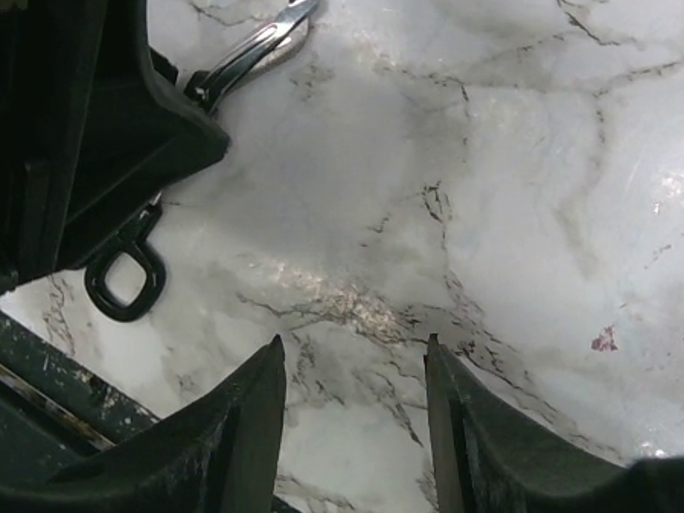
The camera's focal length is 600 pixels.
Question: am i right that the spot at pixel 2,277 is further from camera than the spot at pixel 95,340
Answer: nope

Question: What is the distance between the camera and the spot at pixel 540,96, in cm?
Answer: 18.3 centimetres

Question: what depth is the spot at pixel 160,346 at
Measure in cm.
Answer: 23.4 centimetres

